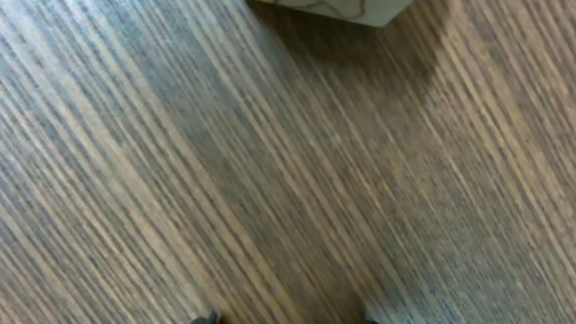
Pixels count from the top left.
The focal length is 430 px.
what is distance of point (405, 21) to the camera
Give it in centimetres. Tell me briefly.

The depth is 9.4 centimetres.

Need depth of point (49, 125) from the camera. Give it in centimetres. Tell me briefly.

About 9.2 centimetres from the camera.

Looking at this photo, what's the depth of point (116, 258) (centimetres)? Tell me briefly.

Roughly 9.5 centimetres from the viewpoint.

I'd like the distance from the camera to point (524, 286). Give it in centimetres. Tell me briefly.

The depth is 10.1 centimetres.

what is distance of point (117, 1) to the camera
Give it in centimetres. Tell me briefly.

That's 9.1 centimetres.

